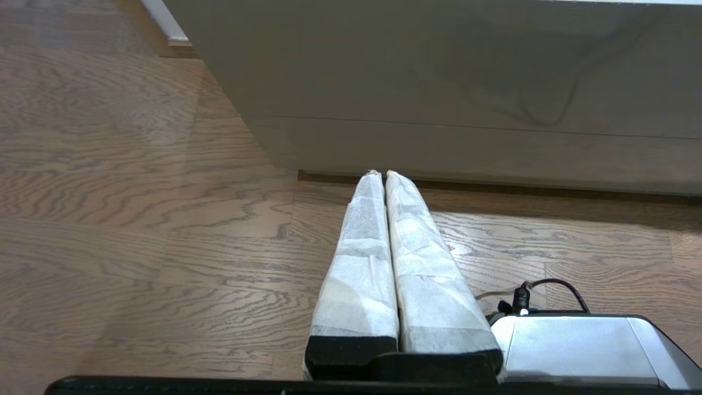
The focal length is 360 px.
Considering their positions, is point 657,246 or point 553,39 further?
point 657,246

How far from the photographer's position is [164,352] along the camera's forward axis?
0.852 m

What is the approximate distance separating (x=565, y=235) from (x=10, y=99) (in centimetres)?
158.8

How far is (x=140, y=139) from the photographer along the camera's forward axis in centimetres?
98.2

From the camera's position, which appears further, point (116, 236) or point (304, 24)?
point (116, 236)

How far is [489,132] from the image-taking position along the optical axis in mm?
617

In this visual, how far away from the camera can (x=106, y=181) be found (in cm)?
95.8

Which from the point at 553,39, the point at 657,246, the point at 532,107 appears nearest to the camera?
the point at 553,39

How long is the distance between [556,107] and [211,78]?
35.05 inches

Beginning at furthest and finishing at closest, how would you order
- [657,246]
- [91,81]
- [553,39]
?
[91,81], [657,246], [553,39]

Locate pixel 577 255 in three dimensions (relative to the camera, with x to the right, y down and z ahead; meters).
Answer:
(0.532, 0.125, 0.845)

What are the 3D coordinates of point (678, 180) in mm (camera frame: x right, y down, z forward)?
(684, -47, 748)

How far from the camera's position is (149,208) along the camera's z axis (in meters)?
0.929

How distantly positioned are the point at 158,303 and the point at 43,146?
1.914ft

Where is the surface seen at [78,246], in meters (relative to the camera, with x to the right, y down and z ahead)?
(-0.719, 0.114, 0.924)

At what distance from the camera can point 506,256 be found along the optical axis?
0.854m

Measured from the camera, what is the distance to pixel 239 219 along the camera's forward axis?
0.911 meters

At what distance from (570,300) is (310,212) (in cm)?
64.7

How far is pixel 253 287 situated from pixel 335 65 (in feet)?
1.928

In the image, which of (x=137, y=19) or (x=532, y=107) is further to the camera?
(x=137, y=19)

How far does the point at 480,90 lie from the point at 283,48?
28.1 cm

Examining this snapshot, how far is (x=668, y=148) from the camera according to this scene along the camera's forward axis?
0.620 meters

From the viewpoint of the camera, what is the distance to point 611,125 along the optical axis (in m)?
0.565
